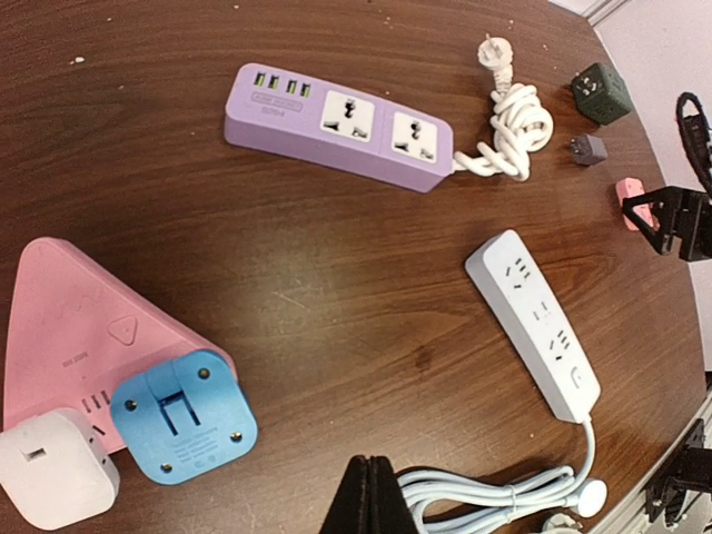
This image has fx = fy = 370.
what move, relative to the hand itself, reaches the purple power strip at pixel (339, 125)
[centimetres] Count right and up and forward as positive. -2, 8, 19
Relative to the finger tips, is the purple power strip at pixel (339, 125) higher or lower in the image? higher
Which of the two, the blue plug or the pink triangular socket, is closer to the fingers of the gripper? blue plug
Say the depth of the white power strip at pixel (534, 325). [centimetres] 26
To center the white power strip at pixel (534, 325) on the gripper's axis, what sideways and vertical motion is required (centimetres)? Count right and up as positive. 12, -5
